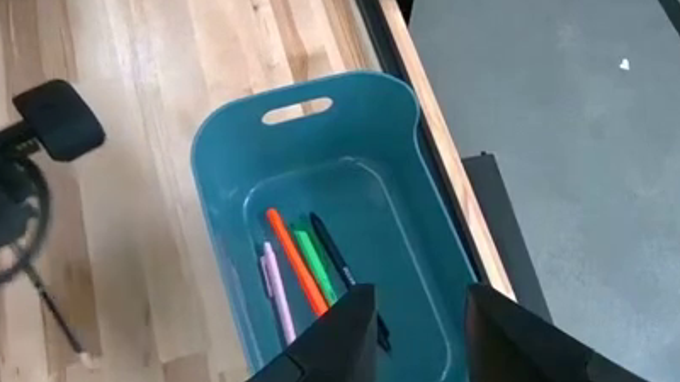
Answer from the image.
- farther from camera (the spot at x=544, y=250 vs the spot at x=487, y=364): the spot at x=544, y=250
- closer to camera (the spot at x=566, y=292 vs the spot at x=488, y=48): the spot at x=566, y=292
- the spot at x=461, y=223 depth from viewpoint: 52 cm
